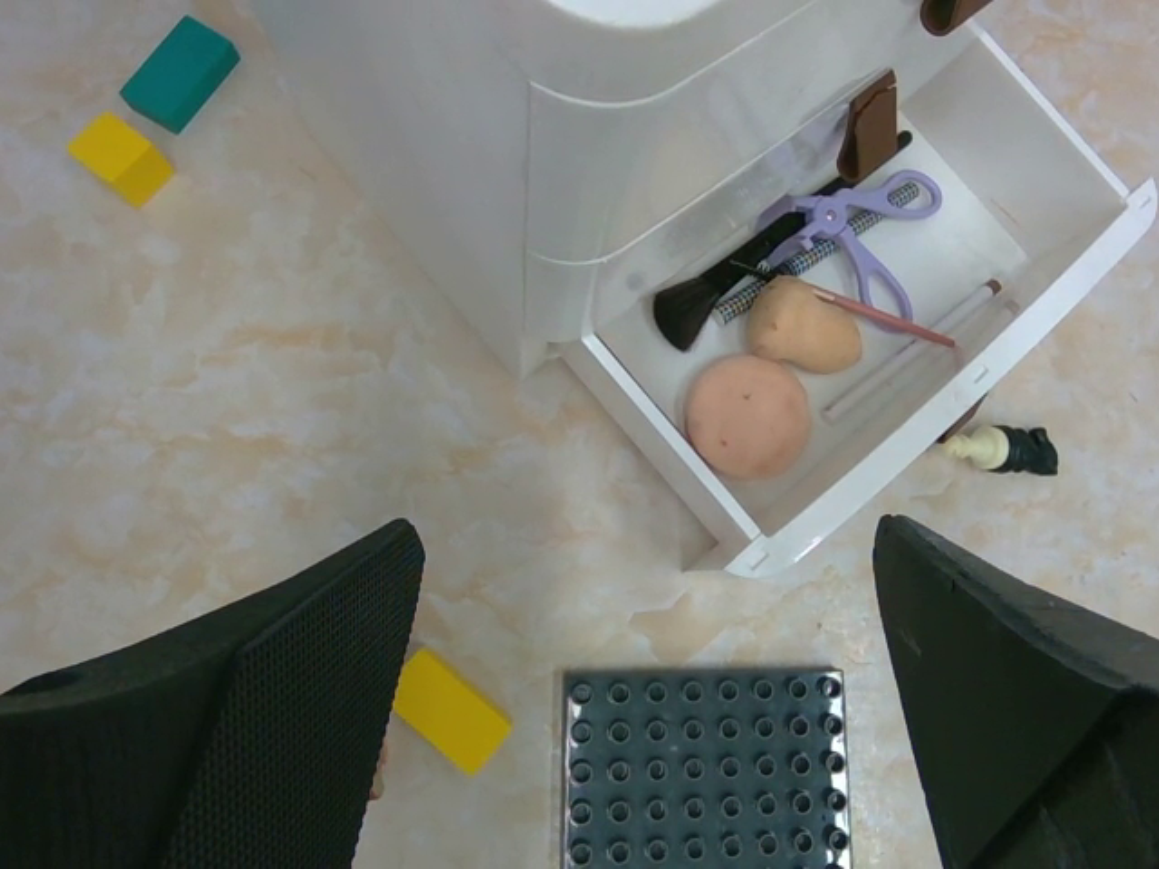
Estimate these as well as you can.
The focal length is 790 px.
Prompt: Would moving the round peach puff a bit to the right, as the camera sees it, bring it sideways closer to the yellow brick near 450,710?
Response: no

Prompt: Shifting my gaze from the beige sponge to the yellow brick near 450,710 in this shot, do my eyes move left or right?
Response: left

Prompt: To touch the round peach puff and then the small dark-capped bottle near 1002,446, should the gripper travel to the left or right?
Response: right

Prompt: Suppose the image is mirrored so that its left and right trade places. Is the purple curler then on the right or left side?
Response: left

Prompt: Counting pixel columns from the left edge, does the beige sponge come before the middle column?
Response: no

